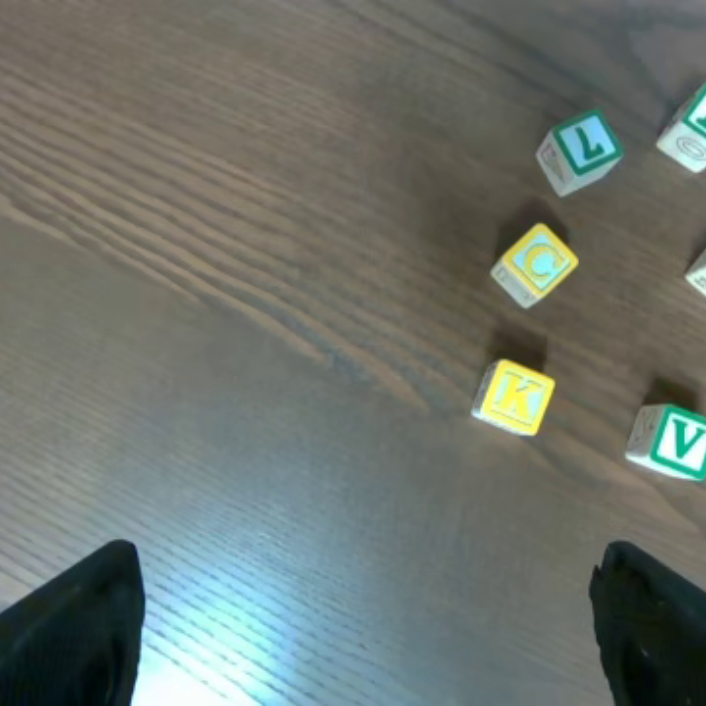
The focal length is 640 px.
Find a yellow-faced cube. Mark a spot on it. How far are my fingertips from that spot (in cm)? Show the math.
Where the fingertips would meet: at (357, 579), depth ≈ 9.5 cm
Yellow-faced cube: at (512, 395), depth ≈ 31.9 cm
Ahead = object depth − fingertip depth = 31.9 − 9.5 = 22.4 cm
Right of the fingertips ≈ 7.5 cm
Down from the fingertips ≈ -1.3 cm
Total distance = √(ahead² + right² + down²) = √(22.4² + 7.5² + (-1.3)²) = 23.7 cm
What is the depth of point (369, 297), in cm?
35.5
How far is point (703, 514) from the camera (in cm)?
34.2
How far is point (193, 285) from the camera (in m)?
0.355
